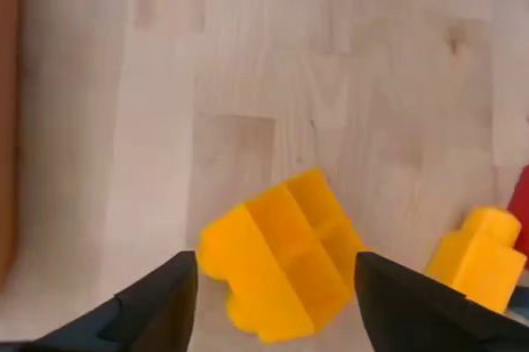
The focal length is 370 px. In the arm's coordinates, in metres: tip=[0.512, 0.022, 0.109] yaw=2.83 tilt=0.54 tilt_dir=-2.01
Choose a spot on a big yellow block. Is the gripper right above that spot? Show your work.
Big yellow block: at (280, 247)
Going straight down, the gripper lands at: (260, 275)
Offset right in the image ≈ 0.008 m
Offset up in the image ≈ 0.012 m
Image right, in the arm's axes = (cos(yaw), sin(yaw)) = (cos(2.83), sin(2.83)) = (-0.952, 0.307)
Image up, in the arm's axes = (-sin(yaw), cos(yaw)) = (-0.307, -0.952)
Move = offset right × image right + offset up × image up = 0.008 × (-0.952, 0.307) + 0.012 × (-0.307, -0.952) = (-0.011, -0.009) m
New position = tip + move = (0.512, 0.022) + (-0.011, -0.009) = (0.501, 0.013) m
Distance to move = √((-0.011)² + (-0.009)²) = 0.014 m
Lined up (within 0.02 m)? 0.014 < 0.02, so yes
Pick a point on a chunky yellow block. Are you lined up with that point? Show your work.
Chunky yellow block: at (475, 263)
Going straight down, the gripper lands at: (260, 275)
Offset right in the image ≈ 0.115 m
Offset up in the image ≈ 0.006 m
Image right, in the arm's axes = (cos(yaw), sin(yaw)) = (cos(2.83), sin(2.83)) = (-0.952, 0.307)
Image up, in the arm's axes = (-sin(yaw), cos(yaw)) = (-0.307, -0.952)
Move = offset right × image right + offset up × image up = 0.115 × (-0.952, 0.307) + 0.006 × (-0.307, -0.952) = (-0.111, 0.030) m
New position = tip + move = (0.512, 0.022) + (-0.111, 0.030) = (0.401, 0.052) m
Distance to move = √((-0.111)² + 0.030²) = 0.115 m
Lined up (within 0.02 m)? 0.115 ≥ 0.02, so no
